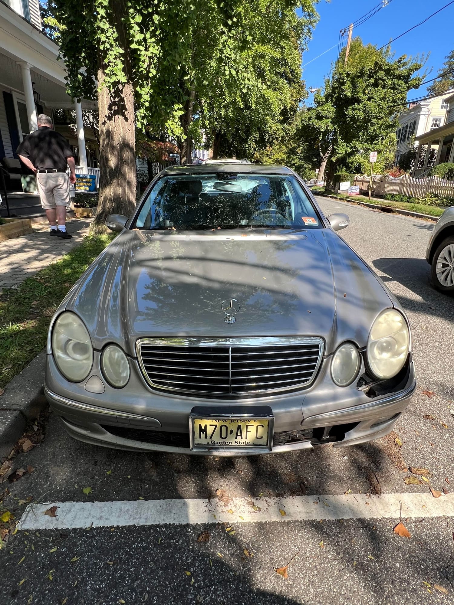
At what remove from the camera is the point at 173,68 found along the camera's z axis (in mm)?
6949

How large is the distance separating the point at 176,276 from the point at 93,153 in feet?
81.1

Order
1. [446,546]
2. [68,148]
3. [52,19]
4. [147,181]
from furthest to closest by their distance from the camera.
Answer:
[147,181] → [52,19] → [68,148] → [446,546]

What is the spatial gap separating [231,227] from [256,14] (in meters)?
15.9

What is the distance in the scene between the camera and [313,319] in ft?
5.74

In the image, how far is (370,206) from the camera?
19.3m

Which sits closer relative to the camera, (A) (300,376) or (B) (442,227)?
(A) (300,376)

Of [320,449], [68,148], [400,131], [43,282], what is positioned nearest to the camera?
[320,449]

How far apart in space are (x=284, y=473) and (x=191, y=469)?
0.51 metres

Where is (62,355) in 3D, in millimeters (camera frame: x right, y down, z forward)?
(-792, 254, 1782)

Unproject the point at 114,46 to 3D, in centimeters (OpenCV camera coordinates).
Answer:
(-179, -408, 589)

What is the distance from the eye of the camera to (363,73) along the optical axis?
2919 cm

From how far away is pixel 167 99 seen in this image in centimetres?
734

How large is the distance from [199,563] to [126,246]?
1860 millimetres

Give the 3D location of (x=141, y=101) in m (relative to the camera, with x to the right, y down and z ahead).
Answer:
(-1.63, -3.84, 7.07)

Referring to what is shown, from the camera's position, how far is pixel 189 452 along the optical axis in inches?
66.9

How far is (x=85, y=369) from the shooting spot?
5.69 feet

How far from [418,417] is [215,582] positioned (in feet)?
5.62

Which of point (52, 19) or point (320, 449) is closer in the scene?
point (320, 449)

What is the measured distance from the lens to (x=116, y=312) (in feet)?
5.97

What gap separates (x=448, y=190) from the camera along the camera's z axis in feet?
60.6

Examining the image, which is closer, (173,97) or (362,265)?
(362,265)

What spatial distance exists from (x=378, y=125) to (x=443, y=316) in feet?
101
